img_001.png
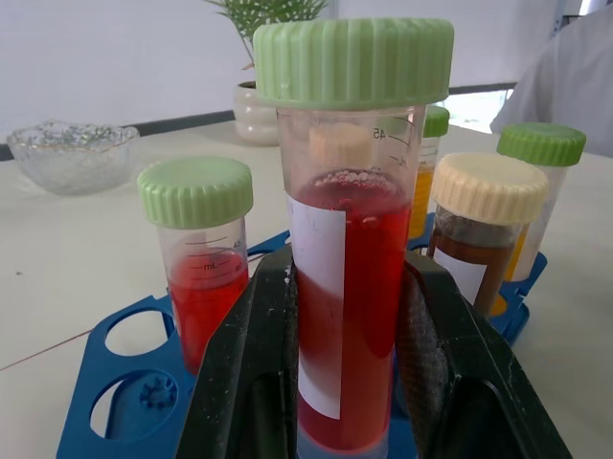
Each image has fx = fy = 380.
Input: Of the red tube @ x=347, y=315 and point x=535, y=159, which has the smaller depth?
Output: the red tube @ x=347, y=315
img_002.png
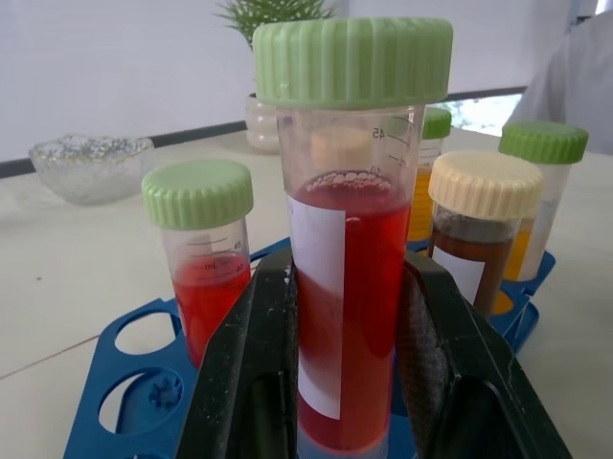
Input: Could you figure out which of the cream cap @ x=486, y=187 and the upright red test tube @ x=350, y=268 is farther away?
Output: the cream cap
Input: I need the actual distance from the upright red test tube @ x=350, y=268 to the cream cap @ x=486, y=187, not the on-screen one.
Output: 0.068 metres
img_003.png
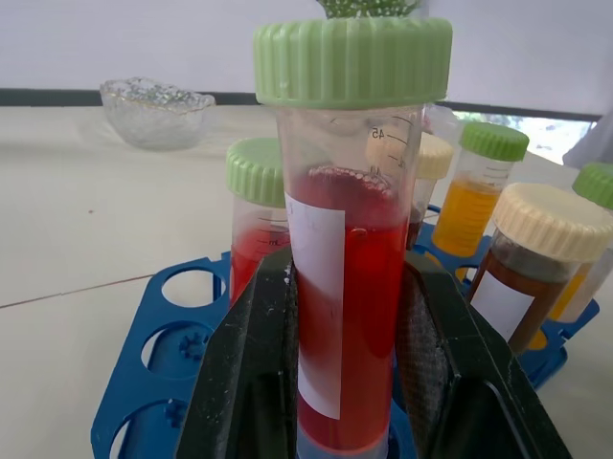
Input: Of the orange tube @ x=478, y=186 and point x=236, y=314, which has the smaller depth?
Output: point x=236, y=314
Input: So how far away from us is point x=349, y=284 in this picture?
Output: 0.073 metres
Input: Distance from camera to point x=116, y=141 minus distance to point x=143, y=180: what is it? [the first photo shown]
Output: 0.360 metres
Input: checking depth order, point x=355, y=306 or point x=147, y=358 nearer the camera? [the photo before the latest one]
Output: point x=355, y=306
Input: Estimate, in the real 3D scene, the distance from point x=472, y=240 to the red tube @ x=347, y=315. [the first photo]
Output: 0.069 metres
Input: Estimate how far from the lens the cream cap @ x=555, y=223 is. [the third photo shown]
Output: 0.117 metres
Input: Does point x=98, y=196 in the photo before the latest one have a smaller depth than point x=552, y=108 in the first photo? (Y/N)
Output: Y
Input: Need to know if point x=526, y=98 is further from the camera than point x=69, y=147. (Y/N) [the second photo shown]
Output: Y
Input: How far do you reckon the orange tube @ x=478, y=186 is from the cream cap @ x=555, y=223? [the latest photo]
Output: 0.099 metres
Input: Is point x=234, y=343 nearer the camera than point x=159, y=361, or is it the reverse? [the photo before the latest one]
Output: point x=234, y=343
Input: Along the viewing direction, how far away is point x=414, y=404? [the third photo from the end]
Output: 0.072 metres
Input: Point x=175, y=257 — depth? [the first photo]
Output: 0.121 metres
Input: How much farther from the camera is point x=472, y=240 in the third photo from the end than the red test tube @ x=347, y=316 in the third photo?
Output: 0.047 metres
